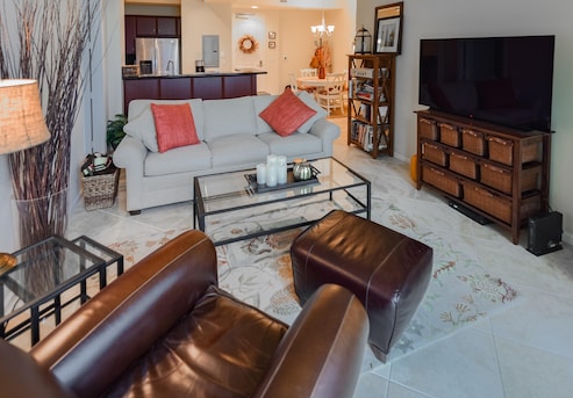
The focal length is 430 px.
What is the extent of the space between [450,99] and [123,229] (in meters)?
2.97

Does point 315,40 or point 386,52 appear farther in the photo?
point 315,40

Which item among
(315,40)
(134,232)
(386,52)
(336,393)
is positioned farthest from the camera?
(315,40)

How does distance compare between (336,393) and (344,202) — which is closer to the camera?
(336,393)

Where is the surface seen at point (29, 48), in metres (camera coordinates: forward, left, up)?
(2.21, 1.31, 0.77)

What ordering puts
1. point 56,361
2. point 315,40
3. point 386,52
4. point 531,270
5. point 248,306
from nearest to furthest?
point 56,361 < point 248,306 < point 531,270 < point 386,52 < point 315,40

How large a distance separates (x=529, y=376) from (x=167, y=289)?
157 centimetres

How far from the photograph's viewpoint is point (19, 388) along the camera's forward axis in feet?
2.57

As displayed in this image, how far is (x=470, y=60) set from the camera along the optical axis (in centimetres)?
339

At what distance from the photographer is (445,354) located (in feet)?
6.56

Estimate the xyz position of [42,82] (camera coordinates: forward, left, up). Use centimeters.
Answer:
(255, 143, 69)

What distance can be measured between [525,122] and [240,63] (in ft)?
32.1

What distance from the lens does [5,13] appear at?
2.35 meters

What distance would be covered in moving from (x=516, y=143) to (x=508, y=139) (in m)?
0.07

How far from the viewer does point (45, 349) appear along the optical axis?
1.18m

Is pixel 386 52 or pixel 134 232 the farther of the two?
pixel 386 52

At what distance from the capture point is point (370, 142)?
5.50 m

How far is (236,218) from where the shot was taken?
140 inches

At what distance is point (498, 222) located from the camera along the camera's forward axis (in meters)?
3.14

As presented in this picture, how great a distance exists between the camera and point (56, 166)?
7.70 feet

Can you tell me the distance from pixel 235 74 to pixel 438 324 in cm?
561

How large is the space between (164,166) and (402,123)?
9.89 ft

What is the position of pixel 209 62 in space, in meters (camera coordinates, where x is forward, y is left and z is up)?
(9.24, 1.66, 2.98)
